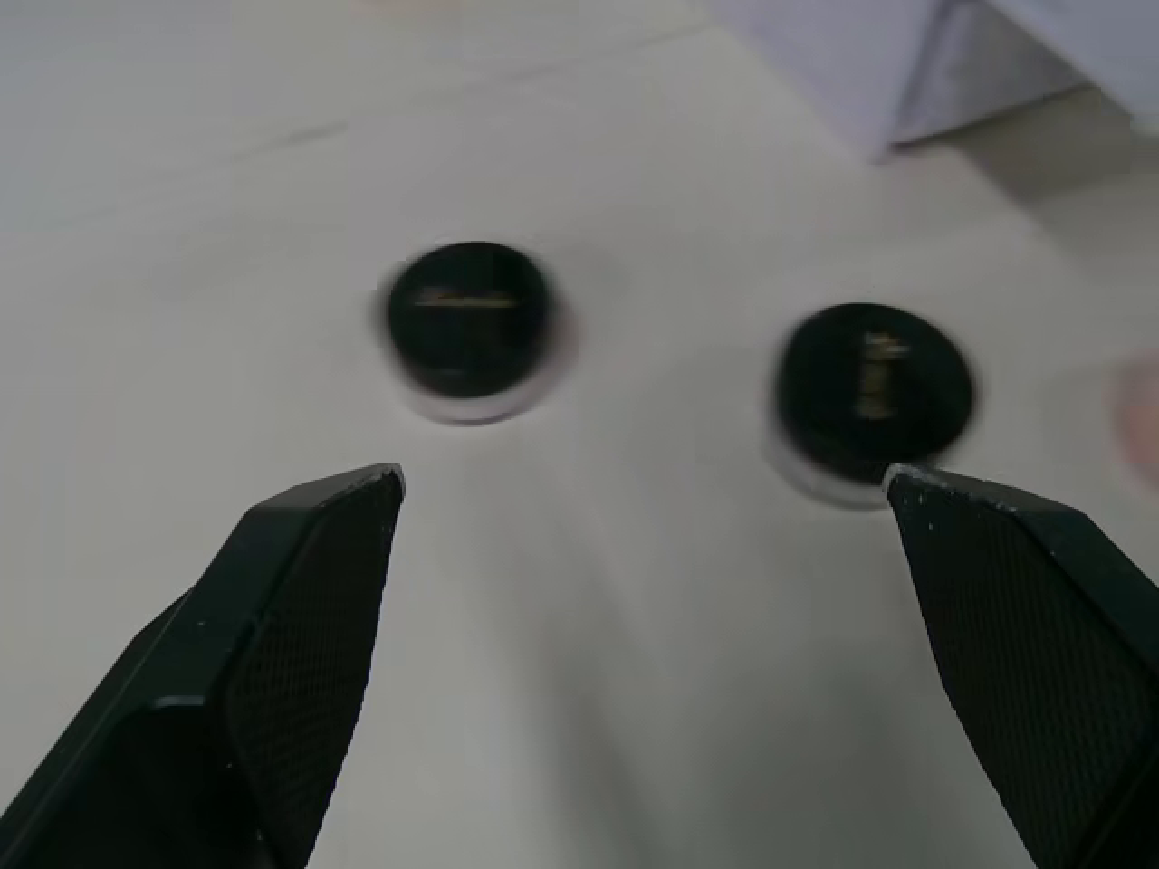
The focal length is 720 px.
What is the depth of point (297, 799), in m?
0.07
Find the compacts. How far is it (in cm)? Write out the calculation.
Position in the image: (475, 326)
Endpoints: (400, 367), (552, 294)
Apparent size = sqrt((552 - 400)^2 + (367 - 294)^2) = 169 px
Physical size: about 5.0 cm
Depth = focal length * physical size / apparent size = 720 * 5.0 / 169 = 21.3 cm
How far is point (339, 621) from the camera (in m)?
0.08
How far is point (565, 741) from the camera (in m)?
0.16
